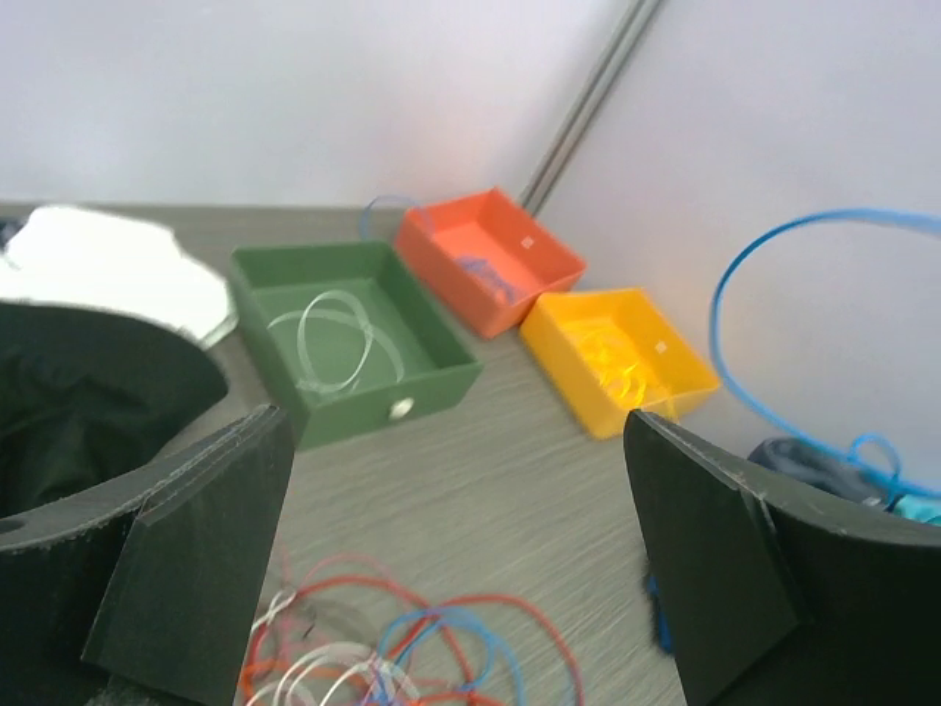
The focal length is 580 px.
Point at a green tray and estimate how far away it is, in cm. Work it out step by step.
Location: (275, 280)
Edge pixels: (252, 356), (432, 301)
Size in pixels = √((432 − 252)² + (356 − 301)²) = 188 px
Real size ≈ 19.3 cm
Distance from the camera = focal length × real size ÷ size in pixels = 580 × 19.3 ÷ 188 = 59.5 cm
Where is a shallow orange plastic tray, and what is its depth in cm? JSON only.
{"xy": [481, 253], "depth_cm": 82.3}
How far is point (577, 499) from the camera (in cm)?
58.4
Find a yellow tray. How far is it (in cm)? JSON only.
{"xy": [615, 359], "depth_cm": 76.2}
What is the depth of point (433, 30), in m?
0.631
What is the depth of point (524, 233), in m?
0.828
